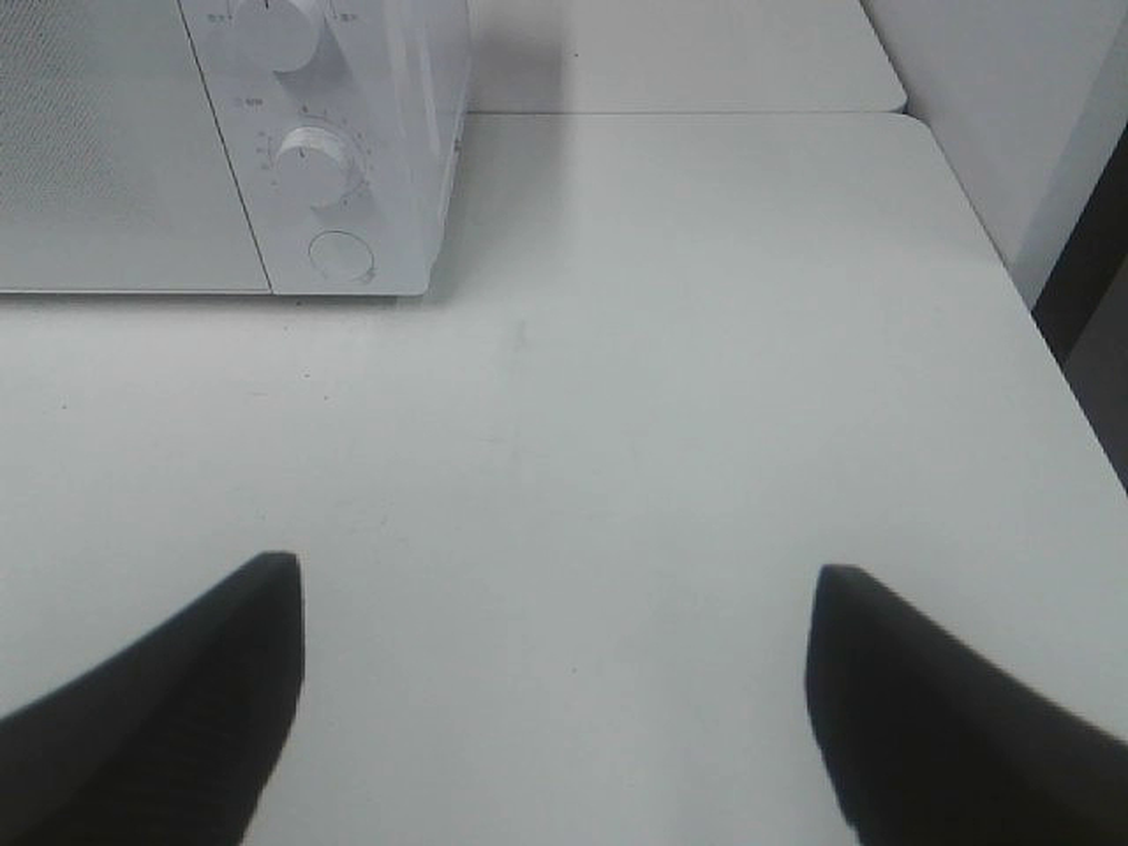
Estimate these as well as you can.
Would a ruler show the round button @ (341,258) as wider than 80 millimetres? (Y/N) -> N
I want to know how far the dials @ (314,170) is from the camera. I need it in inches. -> 17.2
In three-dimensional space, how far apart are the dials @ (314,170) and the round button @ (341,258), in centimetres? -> 6.8
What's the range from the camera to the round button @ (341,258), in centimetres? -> 49.5
